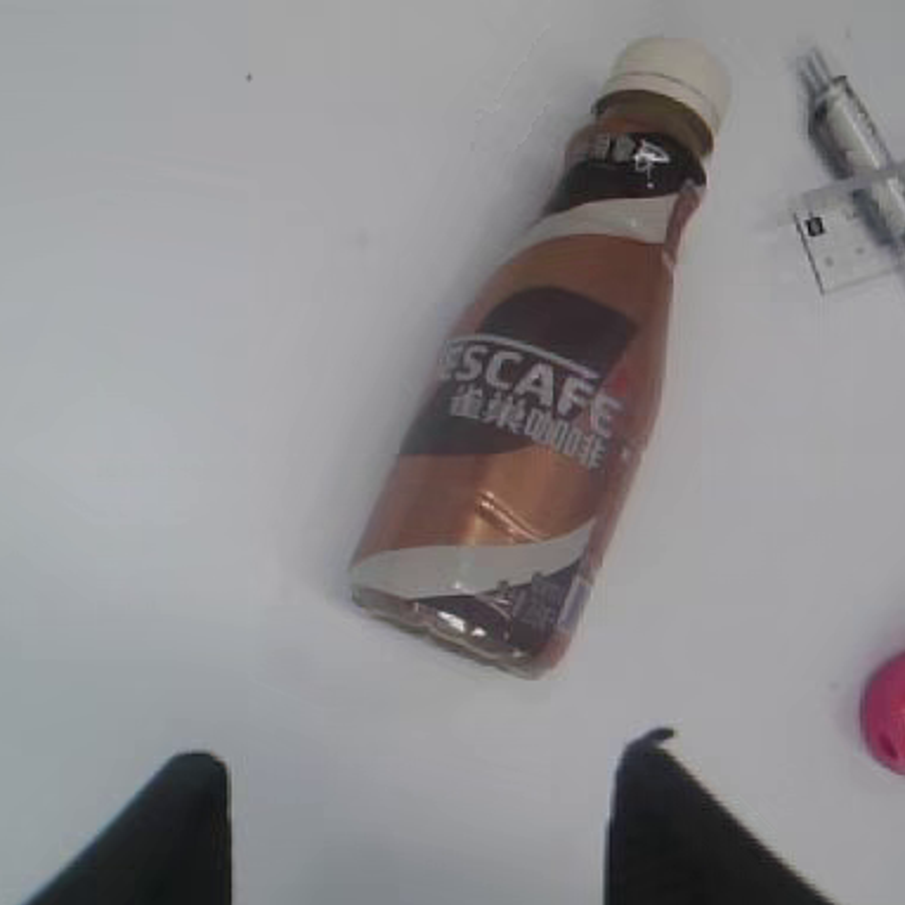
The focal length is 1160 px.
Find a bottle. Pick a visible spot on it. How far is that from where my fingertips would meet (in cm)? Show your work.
Where the fingertips would meet: pixel (423, 834), depth: about 12.0 cm
Bottle: pixel (497, 509), depth: about 26.4 cm
Ahead = object depth - fingertip depth = 26.4 - 12.0 = 14.4 cm
Right of the fingertips: about 2.0 cm
Down from the fingertips: about -3.6 cm
Straight-line distance = sqrt(ahead^2 + right^2 + down^2) = sqrt(14.4^2 + 2.0^2 + (-3.6)^2) = 15.0 cm
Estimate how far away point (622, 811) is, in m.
0.11
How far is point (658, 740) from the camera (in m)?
0.33
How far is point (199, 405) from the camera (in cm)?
31.3
